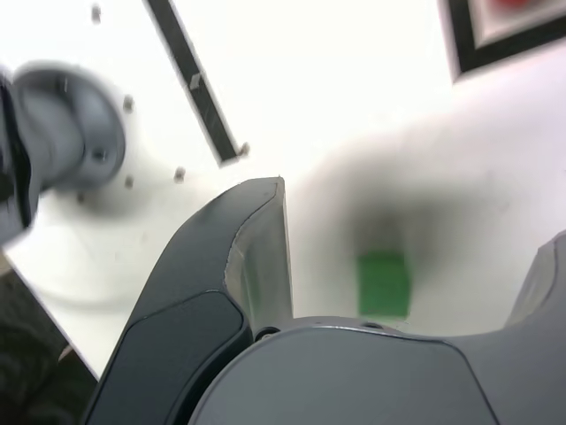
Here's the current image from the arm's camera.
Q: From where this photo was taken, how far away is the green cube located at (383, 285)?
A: 27.7 centimeters
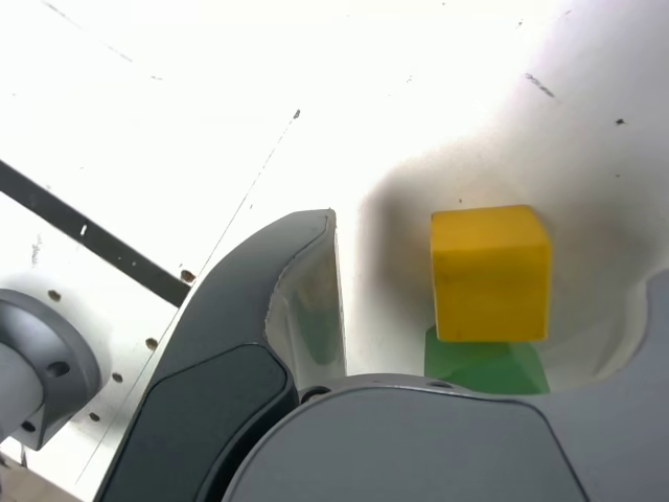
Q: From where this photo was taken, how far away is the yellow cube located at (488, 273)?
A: 14.4 centimeters
